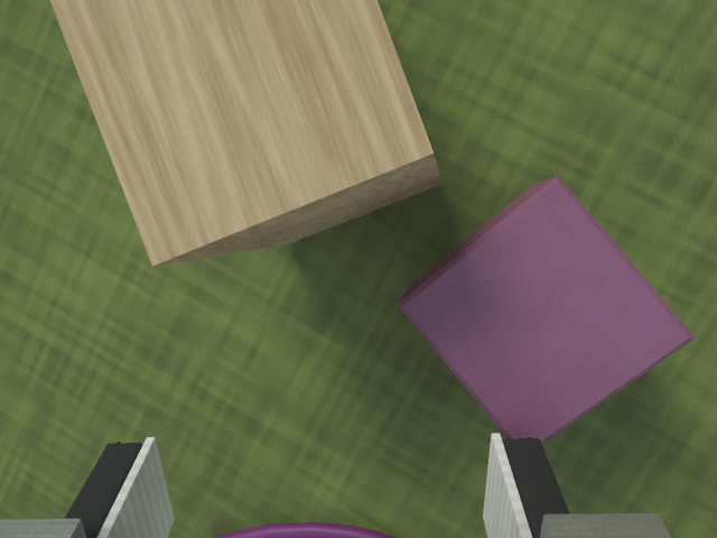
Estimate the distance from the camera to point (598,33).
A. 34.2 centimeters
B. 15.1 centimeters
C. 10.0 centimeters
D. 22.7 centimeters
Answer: B
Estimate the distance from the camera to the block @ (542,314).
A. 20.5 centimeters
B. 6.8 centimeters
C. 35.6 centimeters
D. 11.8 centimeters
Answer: D
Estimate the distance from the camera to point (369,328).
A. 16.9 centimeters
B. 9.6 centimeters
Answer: A
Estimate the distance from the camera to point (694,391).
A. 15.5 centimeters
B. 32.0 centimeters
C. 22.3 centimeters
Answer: A
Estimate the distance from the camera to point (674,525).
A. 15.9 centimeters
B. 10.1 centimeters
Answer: A
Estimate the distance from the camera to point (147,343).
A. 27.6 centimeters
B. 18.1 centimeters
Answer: B
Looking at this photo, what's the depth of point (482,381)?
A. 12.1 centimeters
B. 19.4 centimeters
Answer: A
